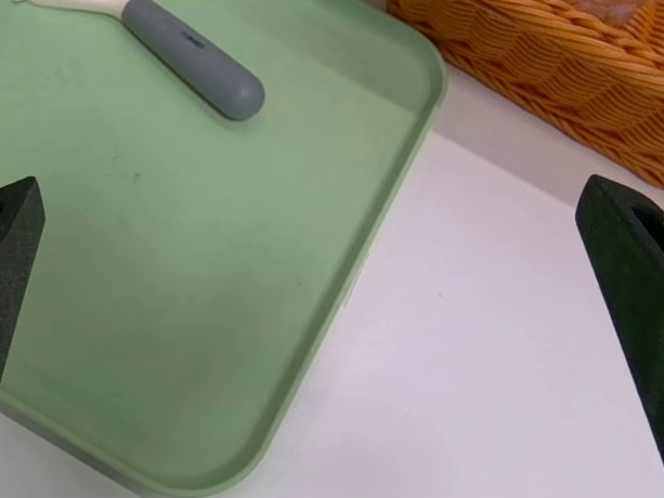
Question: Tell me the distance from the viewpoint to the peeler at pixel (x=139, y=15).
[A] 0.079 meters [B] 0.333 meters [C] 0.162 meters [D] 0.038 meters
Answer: B

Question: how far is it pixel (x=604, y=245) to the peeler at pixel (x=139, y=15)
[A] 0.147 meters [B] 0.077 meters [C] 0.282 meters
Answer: C

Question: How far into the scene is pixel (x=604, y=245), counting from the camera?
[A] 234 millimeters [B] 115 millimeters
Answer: B

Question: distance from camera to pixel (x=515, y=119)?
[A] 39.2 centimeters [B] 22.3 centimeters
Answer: A

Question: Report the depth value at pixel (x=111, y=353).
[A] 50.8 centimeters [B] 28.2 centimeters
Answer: B

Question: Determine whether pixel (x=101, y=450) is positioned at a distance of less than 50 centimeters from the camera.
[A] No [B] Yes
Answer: B

